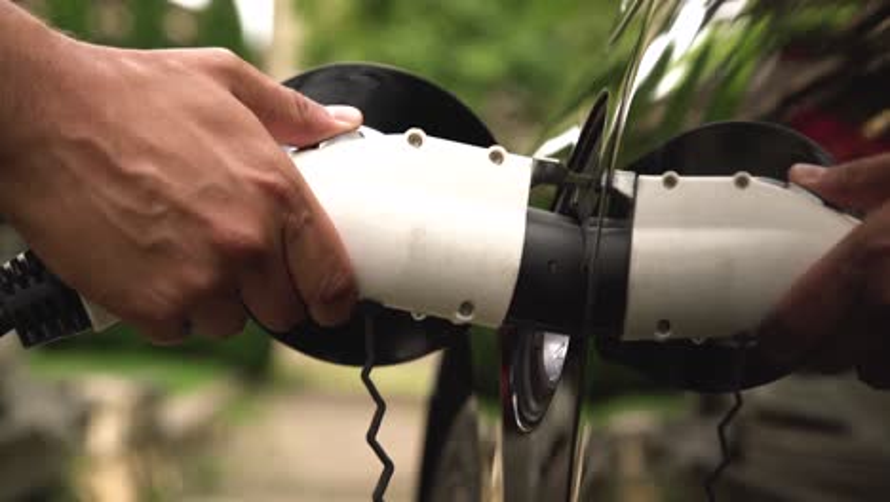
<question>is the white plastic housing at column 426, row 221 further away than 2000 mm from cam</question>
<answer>No</answer>
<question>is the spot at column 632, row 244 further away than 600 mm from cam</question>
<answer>Yes</answer>
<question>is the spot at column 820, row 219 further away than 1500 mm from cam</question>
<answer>No</answer>
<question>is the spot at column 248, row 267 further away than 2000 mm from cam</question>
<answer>No</answer>
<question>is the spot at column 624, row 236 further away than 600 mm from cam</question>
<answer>Yes</answer>
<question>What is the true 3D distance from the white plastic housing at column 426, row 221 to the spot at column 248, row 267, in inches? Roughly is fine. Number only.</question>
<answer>3</answer>
